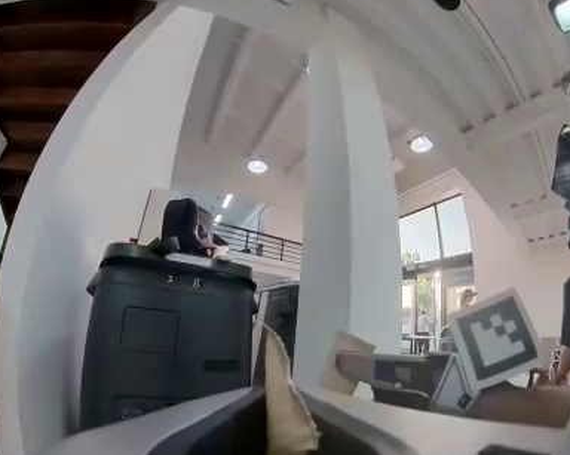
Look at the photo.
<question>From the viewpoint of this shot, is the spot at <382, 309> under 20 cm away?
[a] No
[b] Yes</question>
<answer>a</answer>
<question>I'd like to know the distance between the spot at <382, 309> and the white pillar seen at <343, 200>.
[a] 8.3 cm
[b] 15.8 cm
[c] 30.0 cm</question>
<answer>c</answer>
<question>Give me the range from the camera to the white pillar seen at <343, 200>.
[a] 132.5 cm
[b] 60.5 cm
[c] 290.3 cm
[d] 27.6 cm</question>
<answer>b</answer>
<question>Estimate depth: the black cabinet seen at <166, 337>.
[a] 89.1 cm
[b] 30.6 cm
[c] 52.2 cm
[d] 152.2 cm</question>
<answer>c</answer>
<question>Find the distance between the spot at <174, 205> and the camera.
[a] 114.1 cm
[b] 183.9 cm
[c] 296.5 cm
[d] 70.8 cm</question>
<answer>d</answer>
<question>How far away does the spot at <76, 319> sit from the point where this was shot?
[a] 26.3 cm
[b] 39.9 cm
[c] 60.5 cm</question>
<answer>c</answer>
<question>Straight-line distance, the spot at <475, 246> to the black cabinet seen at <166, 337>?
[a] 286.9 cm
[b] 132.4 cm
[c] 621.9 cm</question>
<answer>c</answer>
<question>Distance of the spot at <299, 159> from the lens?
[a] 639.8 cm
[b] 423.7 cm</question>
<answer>a</answer>
